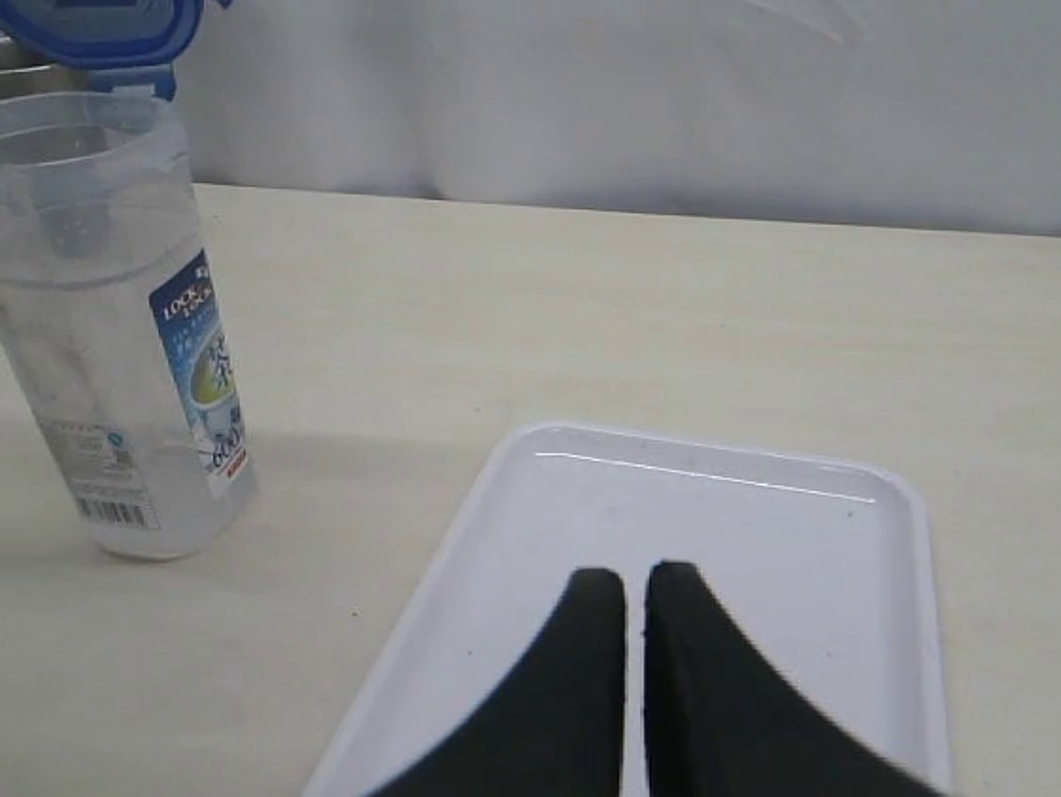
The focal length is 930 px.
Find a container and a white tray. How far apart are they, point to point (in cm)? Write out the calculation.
Container: at (110, 329), depth ≈ 33.2 cm
White tray: at (812, 548), depth ≈ 41.6 cm
Offset in the image plane ≈ 28.3 cm
Depth offset = 41.6 - 33.2 = 8.4 cm
Distance = √(offset in the image plane² + depth offset²) = √(28.3² + 8.4²) = 29.5 cm
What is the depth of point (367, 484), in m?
0.448
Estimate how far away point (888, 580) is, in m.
0.399
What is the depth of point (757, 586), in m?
0.396
